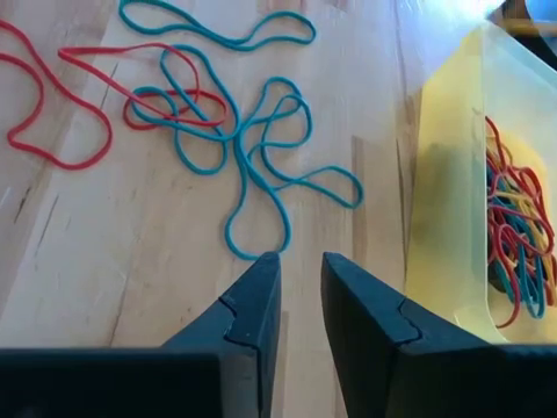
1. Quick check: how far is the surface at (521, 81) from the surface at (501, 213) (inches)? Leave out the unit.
5
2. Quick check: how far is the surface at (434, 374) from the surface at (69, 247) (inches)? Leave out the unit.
7
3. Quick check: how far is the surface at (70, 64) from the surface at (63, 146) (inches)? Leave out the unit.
2
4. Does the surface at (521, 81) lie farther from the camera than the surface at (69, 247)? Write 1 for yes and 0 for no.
1
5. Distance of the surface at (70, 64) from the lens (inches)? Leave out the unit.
8
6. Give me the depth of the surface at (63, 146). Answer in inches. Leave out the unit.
7
